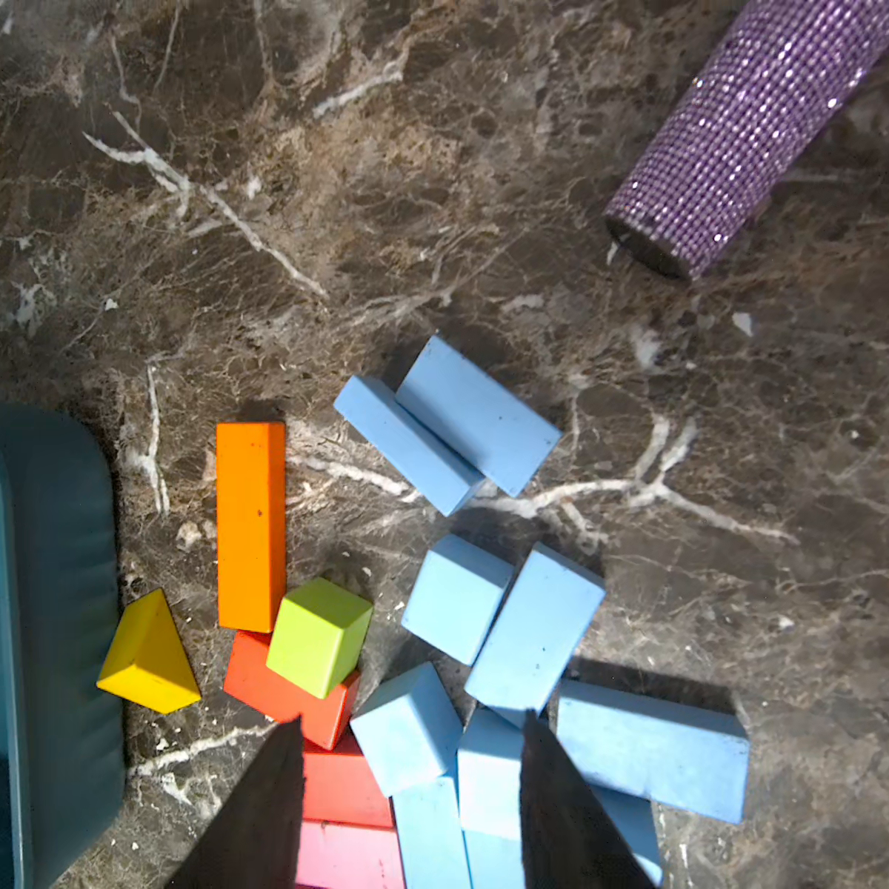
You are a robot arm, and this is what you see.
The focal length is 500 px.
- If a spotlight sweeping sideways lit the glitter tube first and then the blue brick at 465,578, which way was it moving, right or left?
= left
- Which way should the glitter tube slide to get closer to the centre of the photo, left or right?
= left
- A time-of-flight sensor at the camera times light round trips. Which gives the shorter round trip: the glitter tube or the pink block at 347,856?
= the glitter tube
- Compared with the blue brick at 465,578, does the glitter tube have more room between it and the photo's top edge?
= no
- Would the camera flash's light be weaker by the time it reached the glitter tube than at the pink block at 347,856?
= no
